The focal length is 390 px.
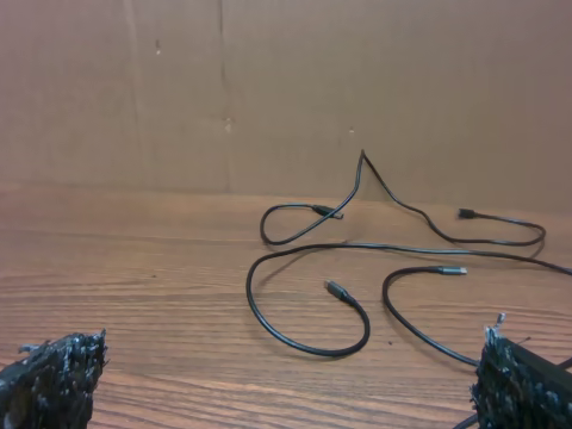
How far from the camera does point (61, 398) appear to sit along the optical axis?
8.0 centimetres

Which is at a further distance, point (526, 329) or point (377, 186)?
point (377, 186)

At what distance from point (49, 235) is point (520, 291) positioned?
58.1 cm

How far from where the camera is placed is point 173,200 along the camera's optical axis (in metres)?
0.62

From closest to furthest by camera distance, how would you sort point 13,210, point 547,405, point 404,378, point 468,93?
point 547,405 < point 404,378 < point 468,93 < point 13,210

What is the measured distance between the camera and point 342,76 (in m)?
0.55

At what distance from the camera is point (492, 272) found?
1.438 ft

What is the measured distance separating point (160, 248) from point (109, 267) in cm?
6.4

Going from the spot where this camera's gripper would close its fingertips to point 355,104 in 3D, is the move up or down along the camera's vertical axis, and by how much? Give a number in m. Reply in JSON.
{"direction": "up", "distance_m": 0.196}

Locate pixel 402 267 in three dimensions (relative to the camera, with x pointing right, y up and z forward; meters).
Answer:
(0.136, -0.062, 0.449)

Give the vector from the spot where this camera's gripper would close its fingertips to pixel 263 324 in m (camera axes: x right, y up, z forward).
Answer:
(-0.021, -0.064, 0.250)

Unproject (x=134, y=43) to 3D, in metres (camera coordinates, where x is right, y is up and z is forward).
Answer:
(-0.224, 0.253, 0.572)

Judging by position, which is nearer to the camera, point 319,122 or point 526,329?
point 526,329

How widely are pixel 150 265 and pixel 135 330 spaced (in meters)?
0.11

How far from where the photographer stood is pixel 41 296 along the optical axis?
0.41 metres

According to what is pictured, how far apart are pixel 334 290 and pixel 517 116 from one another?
0.38 m

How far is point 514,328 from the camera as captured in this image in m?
0.36

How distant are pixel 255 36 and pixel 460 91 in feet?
0.98

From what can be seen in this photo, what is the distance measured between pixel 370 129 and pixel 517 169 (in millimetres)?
229

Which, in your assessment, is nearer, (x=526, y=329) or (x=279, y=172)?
(x=526, y=329)

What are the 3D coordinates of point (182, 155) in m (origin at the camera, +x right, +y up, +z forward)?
(-0.168, 0.096, 0.634)

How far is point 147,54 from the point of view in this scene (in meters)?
0.58

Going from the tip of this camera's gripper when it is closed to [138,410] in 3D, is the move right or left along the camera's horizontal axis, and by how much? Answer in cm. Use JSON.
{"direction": "left", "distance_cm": 10.9}

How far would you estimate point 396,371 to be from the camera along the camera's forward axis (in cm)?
31.4

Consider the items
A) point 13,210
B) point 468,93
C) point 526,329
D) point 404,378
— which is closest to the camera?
point 404,378

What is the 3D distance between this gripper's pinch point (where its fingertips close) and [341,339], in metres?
0.27

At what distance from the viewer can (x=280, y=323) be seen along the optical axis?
36.6 centimetres
